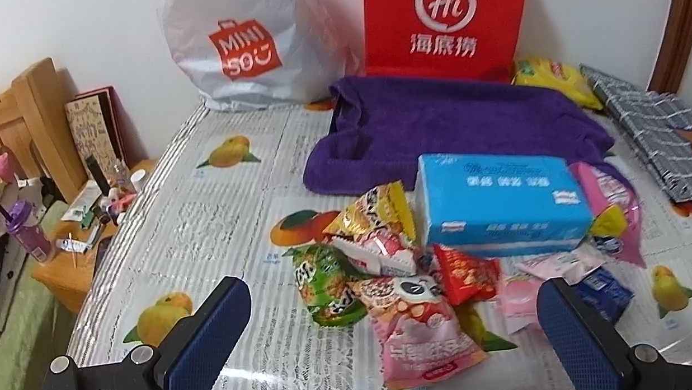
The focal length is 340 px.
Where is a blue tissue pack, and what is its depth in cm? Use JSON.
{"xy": [492, 206], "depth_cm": 27.5}
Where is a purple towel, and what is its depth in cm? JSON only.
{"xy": [386, 120], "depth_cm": 46.4}
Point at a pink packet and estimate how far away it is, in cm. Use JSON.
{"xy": [427, 347], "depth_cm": 20.7}
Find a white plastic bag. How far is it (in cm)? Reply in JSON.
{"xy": [246, 26], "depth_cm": 38.6}
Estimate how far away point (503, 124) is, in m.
0.471
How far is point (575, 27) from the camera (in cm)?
56.3
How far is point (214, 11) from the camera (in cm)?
35.6
